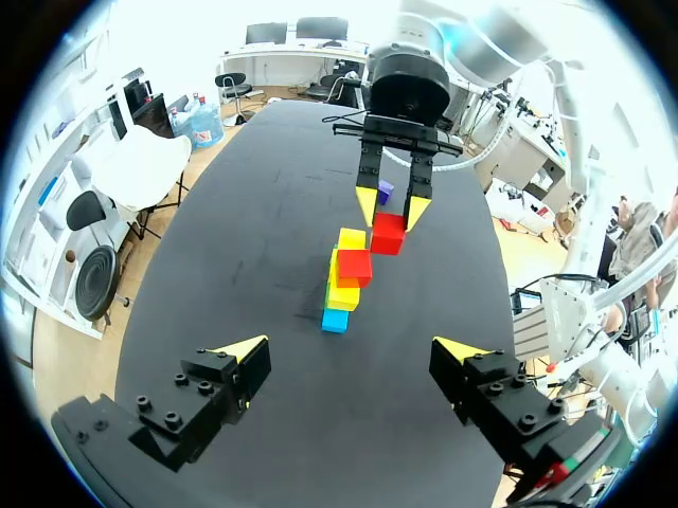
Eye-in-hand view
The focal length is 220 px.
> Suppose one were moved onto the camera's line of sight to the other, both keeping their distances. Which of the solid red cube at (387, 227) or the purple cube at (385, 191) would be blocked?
The purple cube.
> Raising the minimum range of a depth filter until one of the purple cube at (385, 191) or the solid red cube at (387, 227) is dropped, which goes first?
The solid red cube.
